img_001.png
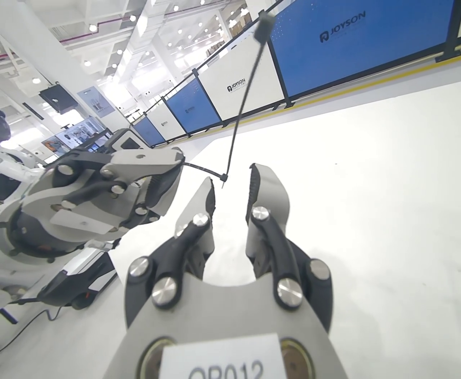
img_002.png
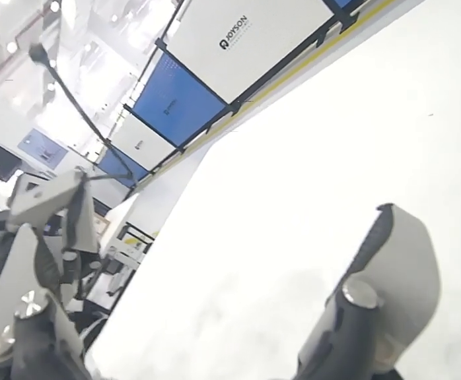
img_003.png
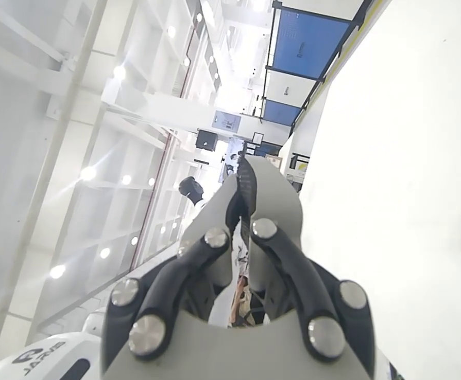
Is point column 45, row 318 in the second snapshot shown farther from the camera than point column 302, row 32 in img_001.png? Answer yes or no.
no
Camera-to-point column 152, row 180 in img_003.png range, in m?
about 5.15 metres
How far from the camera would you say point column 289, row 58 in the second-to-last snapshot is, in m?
about 2.39 metres
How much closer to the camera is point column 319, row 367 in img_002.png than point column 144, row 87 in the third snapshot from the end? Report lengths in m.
4.64 metres
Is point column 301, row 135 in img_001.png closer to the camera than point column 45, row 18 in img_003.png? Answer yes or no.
yes
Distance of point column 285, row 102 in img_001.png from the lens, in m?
about 2.12 metres
